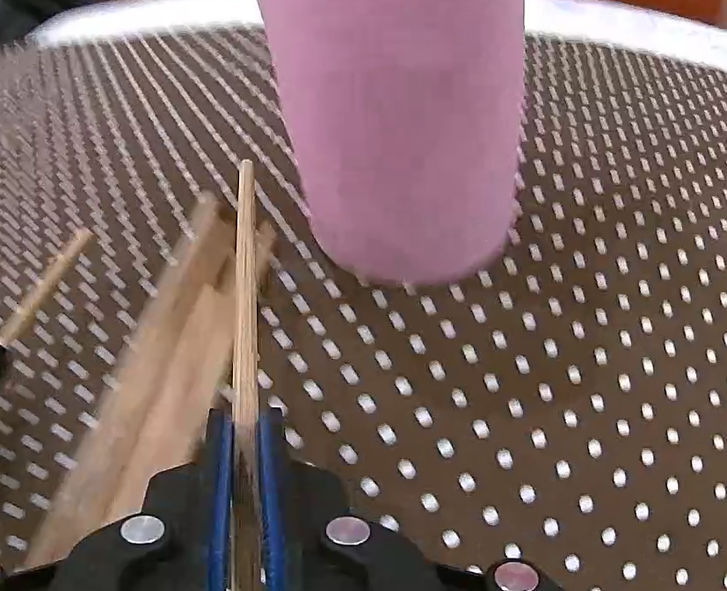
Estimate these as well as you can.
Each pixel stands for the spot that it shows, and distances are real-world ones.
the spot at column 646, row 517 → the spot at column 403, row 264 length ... 11 cm.
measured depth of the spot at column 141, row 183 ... 24 cm.
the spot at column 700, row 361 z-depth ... 16 cm.
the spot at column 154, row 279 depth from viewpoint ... 20 cm.
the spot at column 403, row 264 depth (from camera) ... 18 cm.
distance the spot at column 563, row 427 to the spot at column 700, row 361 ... 6 cm.
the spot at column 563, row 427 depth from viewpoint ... 15 cm.
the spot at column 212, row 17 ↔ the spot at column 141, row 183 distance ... 22 cm.
